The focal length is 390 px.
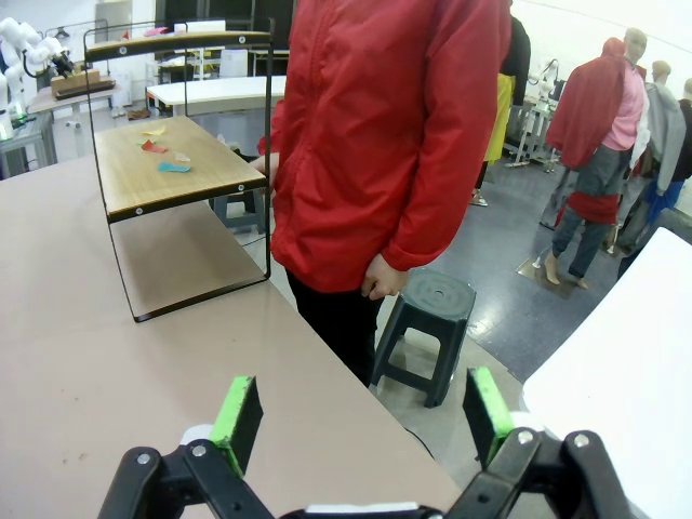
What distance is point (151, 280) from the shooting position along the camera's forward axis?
0.538 metres

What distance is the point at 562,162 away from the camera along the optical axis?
1933 mm

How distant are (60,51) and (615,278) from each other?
386.6cm

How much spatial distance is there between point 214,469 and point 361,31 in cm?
54.6

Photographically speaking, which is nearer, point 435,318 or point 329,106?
point 329,106

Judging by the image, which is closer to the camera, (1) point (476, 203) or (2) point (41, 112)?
(2) point (41, 112)

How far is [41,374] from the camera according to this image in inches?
14.30

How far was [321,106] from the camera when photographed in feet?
1.789

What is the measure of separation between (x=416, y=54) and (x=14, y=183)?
1.068m

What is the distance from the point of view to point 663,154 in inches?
79.91

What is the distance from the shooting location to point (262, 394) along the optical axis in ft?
1.335

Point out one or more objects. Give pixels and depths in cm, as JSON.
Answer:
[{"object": "black stool", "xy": [428, 324], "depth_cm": 126.4}]

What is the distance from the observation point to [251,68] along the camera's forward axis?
537.8 centimetres

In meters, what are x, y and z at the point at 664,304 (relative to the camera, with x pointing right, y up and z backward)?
(0.702, -0.076, -0.650)

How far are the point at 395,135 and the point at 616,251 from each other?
312.4 centimetres

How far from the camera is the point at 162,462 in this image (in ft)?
0.288

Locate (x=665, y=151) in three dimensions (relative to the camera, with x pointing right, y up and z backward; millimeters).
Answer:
(2273, 840, -1998)

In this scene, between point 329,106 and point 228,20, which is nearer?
point 329,106
